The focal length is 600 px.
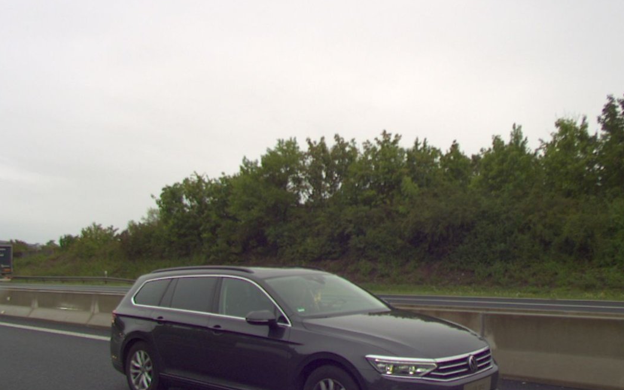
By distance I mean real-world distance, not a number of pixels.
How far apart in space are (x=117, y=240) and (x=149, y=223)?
494 inches

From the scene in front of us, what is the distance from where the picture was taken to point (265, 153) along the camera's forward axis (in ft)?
156

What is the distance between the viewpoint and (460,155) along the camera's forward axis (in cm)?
4006

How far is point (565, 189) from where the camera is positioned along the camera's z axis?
33.4 meters

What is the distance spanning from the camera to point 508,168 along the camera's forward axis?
1416 inches

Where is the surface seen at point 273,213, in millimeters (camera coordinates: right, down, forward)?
(-2948, 1468, 46113)

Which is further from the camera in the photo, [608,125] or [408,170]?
[408,170]

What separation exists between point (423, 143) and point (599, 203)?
526 inches

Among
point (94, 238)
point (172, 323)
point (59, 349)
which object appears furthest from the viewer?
point (94, 238)

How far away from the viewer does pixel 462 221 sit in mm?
34610

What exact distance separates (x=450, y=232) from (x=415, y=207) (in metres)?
4.36

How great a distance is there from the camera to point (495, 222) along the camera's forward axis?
3367 cm

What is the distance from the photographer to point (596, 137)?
34569mm

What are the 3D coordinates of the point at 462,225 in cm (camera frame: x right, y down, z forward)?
(888, 172, 3493)

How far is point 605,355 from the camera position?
6.58m

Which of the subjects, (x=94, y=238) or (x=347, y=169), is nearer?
(x=347, y=169)

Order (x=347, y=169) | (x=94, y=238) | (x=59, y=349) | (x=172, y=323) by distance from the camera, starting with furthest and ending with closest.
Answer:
1. (x=94, y=238)
2. (x=347, y=169)
3. (x=59, y=349)
4. (x=172, y=323)

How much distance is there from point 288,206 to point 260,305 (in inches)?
1602

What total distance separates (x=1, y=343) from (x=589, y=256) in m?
27.2

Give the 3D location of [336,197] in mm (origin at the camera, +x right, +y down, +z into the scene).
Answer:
(1829, 197, 43327)

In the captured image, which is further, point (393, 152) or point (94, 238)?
point (94, 238)

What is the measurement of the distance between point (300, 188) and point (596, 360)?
38.0 meters

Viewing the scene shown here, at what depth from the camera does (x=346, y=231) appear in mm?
39473
